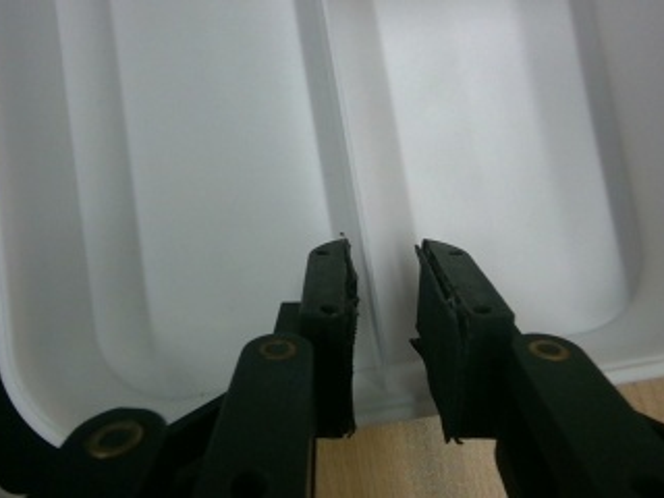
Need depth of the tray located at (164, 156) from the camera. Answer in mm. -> approx. 122 millimetres
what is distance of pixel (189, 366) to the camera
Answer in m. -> approx. 0.117 metres
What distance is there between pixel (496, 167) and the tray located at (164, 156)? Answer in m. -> approx. 0.091 metres
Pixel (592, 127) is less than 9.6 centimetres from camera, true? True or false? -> false
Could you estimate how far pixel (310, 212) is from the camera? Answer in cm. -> approx. 11.9 centimetres
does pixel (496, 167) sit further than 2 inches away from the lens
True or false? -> true
